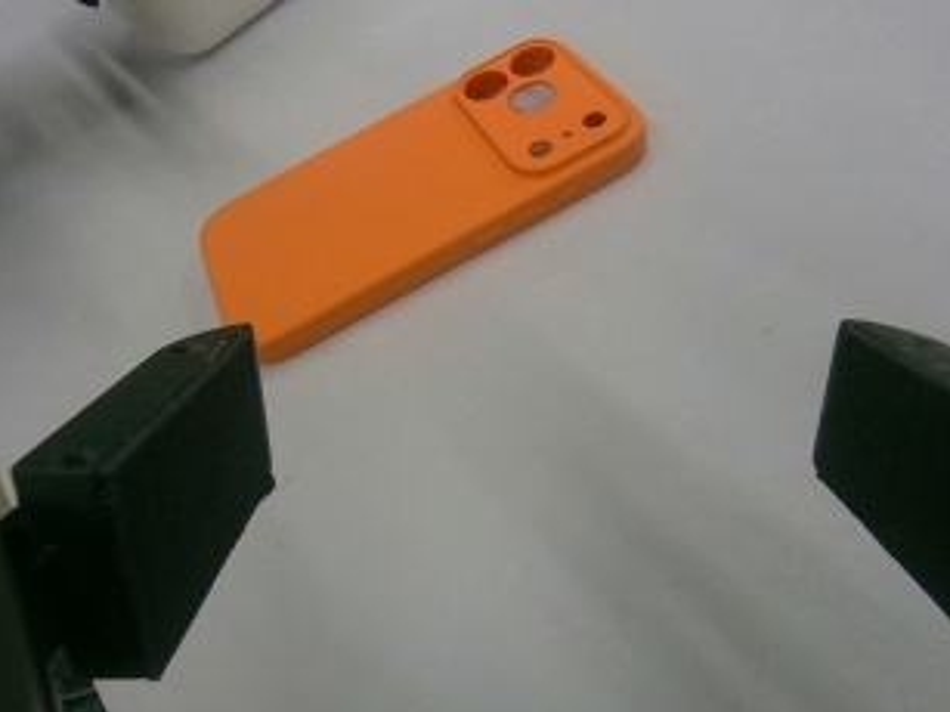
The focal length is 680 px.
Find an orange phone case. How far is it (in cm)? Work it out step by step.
Position in the image: (419, 193)
Endpoints: (216, 302), (610, 87)
Apparent size = √((610 - 216)² + (302 - 87)²) = 449 px
Real size ≈ 15.1 cm
Depth = focal length × real size / apparent size = 680 × 15.1 / 449 = 22.9 cm
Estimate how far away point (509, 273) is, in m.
0.212
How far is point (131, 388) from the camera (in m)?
0.081
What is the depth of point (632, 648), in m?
0.147
